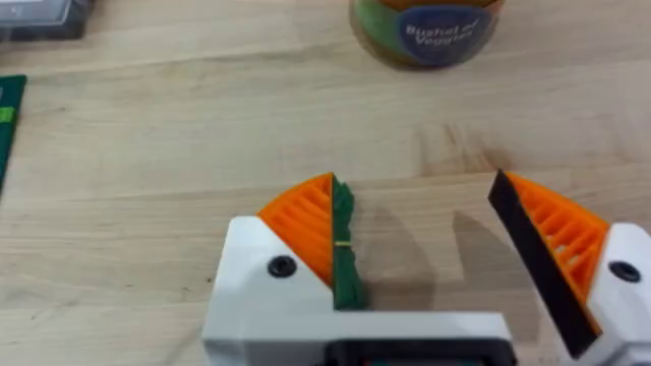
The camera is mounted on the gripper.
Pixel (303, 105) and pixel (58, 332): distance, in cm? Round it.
15
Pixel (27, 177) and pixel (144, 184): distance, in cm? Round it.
6
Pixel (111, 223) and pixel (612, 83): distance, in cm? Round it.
24
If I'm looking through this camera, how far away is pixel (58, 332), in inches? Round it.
6
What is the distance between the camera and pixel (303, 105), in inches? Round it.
7
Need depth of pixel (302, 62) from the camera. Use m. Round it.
0.18
